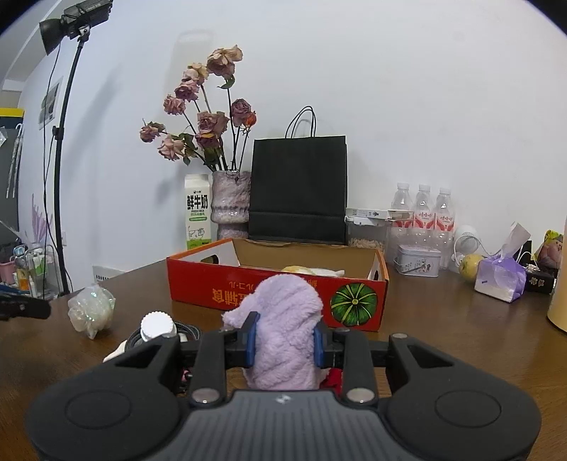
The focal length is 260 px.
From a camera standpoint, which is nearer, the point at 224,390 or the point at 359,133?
the point at 224,390

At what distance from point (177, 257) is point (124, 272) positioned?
34.00 inches

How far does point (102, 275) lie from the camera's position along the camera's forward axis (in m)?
1.118

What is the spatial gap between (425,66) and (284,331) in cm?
87.0

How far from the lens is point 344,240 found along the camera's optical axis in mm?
641

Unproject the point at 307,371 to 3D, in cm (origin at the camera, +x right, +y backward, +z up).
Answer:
(1.0, -10.9, -5.1)

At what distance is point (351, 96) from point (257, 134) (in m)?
0.314

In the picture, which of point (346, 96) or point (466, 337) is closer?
point (466, 337)

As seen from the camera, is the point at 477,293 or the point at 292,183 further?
the point at 292,183

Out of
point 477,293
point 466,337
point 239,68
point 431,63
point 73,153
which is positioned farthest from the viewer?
point 73,153

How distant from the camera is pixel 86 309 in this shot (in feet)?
0.803

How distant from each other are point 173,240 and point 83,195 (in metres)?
0.714

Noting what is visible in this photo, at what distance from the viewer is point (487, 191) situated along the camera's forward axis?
23.19 inches

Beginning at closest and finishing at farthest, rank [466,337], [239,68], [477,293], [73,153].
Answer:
[466,337] < [477,293] < [239,68] < [73,153]

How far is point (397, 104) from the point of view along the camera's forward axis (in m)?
0.623

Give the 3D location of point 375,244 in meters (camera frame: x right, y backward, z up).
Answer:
(0.227, -0.632, 0.028)

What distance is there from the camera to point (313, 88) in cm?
68.5

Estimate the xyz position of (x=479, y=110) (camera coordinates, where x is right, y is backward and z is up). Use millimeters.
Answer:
(588, -540, 438)

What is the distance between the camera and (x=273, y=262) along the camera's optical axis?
0.585 m

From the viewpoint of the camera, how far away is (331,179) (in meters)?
0.617

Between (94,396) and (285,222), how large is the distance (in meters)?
0.648

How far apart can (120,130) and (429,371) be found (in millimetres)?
1325

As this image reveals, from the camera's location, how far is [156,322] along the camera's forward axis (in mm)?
253
